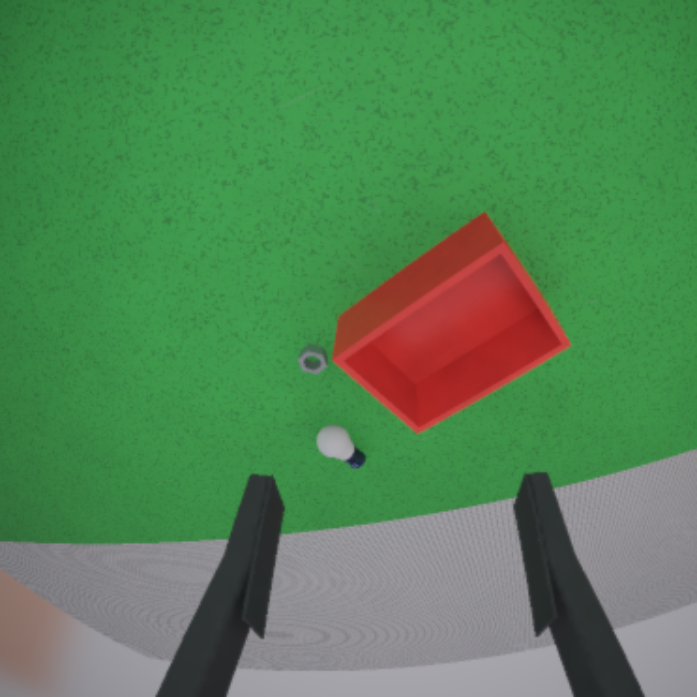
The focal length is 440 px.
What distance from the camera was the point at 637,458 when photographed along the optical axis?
12.94 inches

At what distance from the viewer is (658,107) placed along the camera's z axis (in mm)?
168

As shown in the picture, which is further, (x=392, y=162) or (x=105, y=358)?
(x=105, y=358)

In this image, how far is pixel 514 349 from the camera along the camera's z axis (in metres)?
0.238

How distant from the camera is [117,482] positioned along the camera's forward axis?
0.389 meters

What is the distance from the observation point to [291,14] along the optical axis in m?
0.164

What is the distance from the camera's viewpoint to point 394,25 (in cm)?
16.5

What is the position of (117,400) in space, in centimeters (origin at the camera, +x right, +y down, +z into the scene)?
(-18.4, 3.8, 31.8)

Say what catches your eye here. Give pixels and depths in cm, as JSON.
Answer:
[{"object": "tray", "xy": [450, 328], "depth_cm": 25.9}, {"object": "bulb", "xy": [340, 446], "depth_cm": 30.0}, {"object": "nut", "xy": [310, 364], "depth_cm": 28.0}]

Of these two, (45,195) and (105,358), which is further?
(105,358)

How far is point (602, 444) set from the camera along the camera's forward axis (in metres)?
0.319

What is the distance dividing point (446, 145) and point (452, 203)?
0.102ft

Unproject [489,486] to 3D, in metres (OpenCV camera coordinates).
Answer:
(0.121, 0.118, 0.355)

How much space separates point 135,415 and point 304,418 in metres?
0.140

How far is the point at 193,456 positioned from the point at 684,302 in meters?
0.392

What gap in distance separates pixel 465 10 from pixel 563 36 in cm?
4.8

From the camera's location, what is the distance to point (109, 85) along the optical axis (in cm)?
18.3
